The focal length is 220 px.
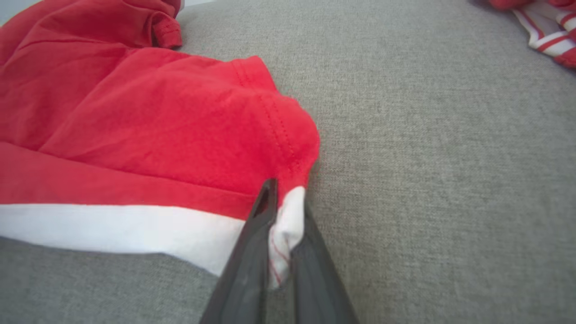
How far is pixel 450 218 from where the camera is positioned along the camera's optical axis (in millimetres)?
84

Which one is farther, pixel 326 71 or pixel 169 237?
pixel 326 71

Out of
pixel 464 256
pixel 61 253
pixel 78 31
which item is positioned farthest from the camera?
pixel 78 31

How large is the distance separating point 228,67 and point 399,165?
0.11 meters

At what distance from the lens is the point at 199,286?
0.09 metres

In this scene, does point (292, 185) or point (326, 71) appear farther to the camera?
point (326, 71)

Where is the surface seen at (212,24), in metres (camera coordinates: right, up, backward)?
(-0.071, 0.129, -0.206)

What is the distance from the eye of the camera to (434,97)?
11.5 cm

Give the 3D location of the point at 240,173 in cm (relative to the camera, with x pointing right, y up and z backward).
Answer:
(-2.2, -0.6, -10.3)

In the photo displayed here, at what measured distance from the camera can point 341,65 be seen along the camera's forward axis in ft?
0.46

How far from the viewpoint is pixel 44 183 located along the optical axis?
0.348ft

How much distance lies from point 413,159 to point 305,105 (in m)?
0.06

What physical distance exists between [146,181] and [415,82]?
15.1 cm

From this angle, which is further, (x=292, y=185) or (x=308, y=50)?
(x=308, y=50)

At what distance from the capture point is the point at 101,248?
0.328ft

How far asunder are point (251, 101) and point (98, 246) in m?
0.10

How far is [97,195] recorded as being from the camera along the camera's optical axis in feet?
0.34

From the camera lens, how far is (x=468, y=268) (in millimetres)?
75

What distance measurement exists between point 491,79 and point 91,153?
0.715 ft

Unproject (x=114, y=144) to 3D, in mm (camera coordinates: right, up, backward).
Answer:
(-90, 8, -112)

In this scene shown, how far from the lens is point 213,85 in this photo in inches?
4.46

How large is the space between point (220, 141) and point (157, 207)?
4.1cm

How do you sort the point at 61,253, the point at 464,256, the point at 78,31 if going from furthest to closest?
the point at 78,31
the point at 61,253
the point at 464,256
